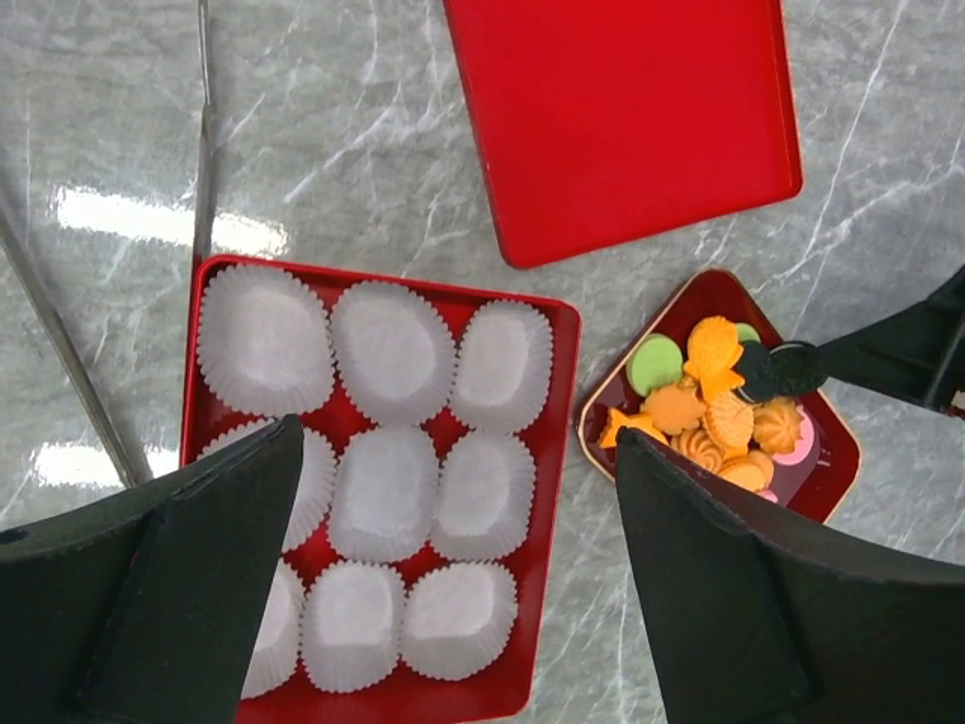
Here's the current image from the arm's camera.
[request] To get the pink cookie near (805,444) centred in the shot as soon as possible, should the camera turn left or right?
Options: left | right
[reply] right
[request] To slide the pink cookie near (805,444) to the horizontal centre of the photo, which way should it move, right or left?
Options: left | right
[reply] left
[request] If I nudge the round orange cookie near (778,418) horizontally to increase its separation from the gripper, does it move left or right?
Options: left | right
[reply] right
